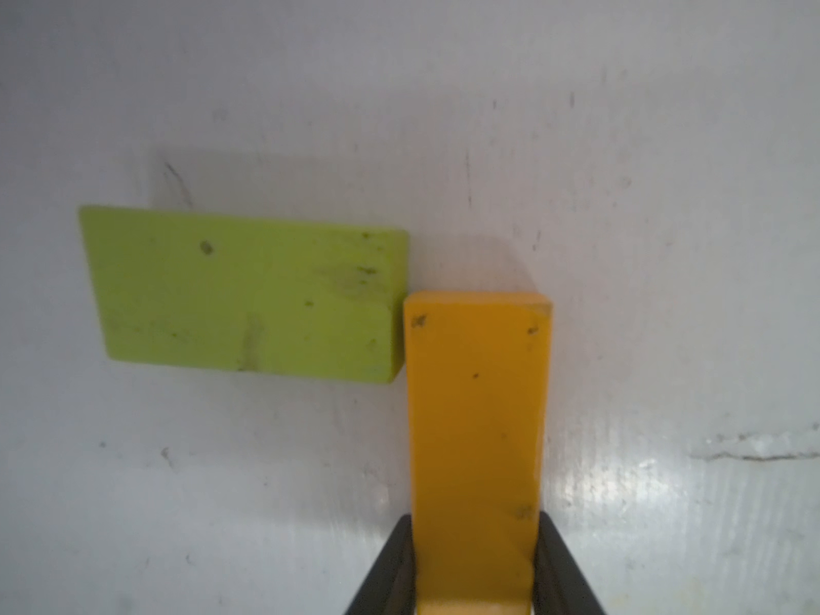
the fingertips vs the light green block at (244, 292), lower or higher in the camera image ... lower
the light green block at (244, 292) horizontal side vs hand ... left
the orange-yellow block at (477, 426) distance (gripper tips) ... 39 mm
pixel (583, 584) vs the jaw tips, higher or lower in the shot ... lower
